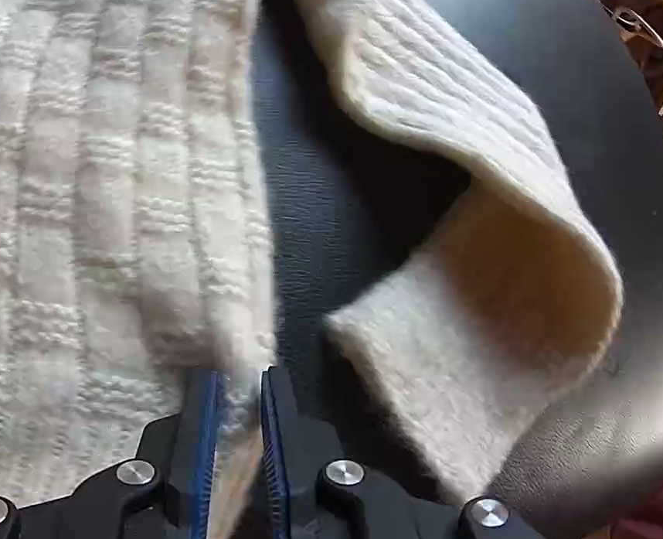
The surface at column 45, row 429 sits 10.8 cm from the camera.
The distance between the camera and the surface at column 514, row 8 comes out to 32.3 cm.
Between the surface at column 549, row 76 and the surface at column 161, row 314, the one lying at greater depth is the surface at column 549, row 76.
The surface at column 418, row 465 and the surface at column 549, row 76 sit about 28.2 cm from each other.
As far as I can tell, the surface at column 394, row 386 is 16.6 cm from the camera.
Depth comparison of the surface at column 418, row 465 and the surface at column 433, row 270: the farther is the surface at column 433, row 270.
